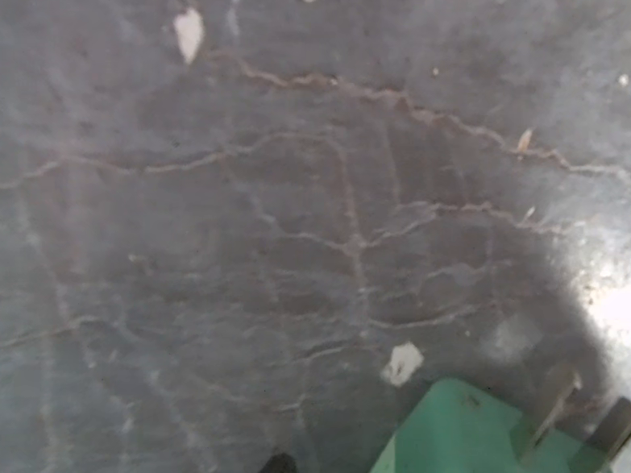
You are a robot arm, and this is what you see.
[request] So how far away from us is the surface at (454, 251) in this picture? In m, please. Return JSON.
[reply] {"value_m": 0.087}
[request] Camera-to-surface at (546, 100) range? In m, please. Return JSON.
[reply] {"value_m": 0.077}
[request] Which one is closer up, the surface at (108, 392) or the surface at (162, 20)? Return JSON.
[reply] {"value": "surface at (162, 20)"}
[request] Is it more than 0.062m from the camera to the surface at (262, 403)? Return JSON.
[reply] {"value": true}
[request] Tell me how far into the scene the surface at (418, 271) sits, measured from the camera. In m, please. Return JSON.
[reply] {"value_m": 0.089}
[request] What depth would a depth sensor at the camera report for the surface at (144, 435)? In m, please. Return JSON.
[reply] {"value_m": 0.106}
